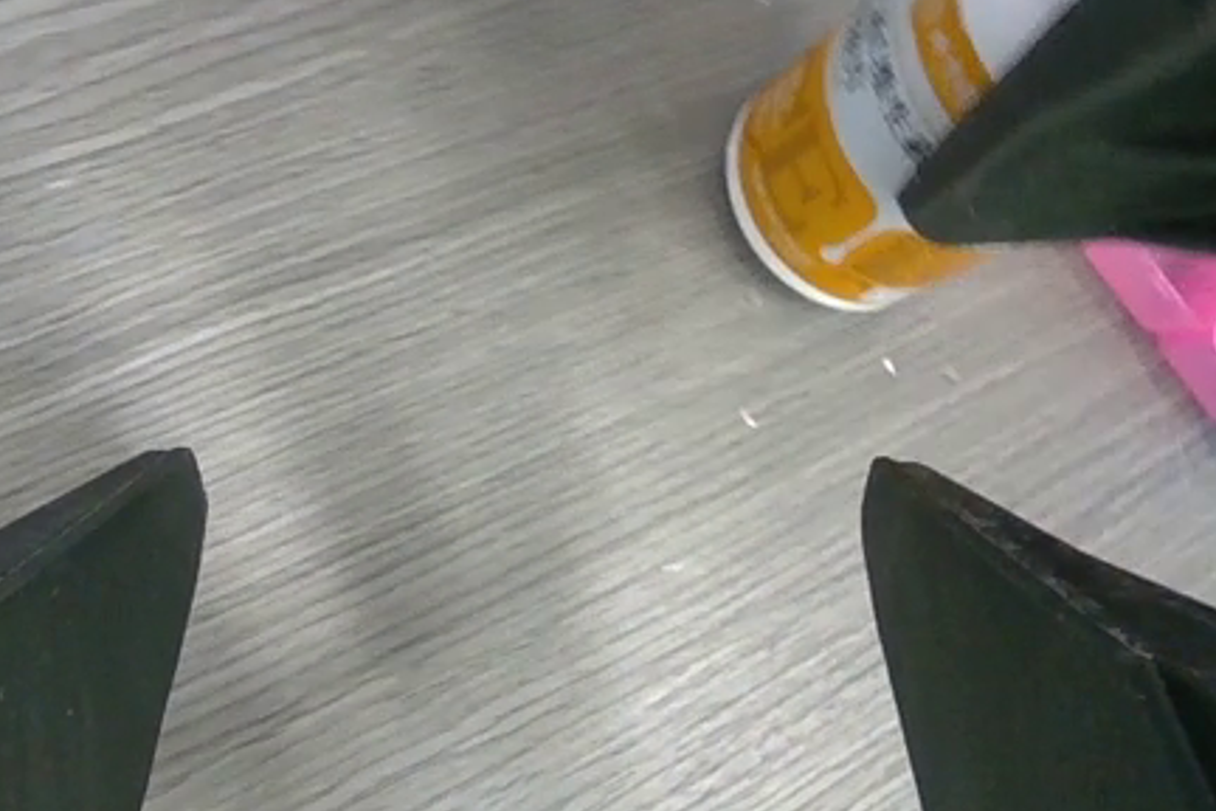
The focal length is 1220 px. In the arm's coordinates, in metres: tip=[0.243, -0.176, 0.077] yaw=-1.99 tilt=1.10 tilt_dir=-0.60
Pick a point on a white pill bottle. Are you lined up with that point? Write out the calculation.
White pill bottle: pixel (845, 122)
Where the gripper would land if it went straight down: (405, 512)
Gap right in the image ≈ 0.058 m
Gap up in the image ≈ 0.061 m
Image right, in the arm's axes = (cos(yaw), sin(yaw)) = (cos(-1.99), sin(-1.99)) = (-0.407, -0.913)
Image up, in the arm's axes = (-sin(yaw), cos(yaw)) = (0.913, -0.407)
Move = gap right × image right + gap up × image up = 0.058 × (-0.407, -0.913) + 0.061 × (0.913, -0.407) = (0.032, -0.078) m
Target = tip + move = (0.243, -0.176) + (0.032, -0.078) = (0.275, -0.254) m
Length of the move = √(0.032² + (-0.078)²) = 0.084 m
Lined up (within 0.02 m)? 0.084 ≥ 0.02, so no
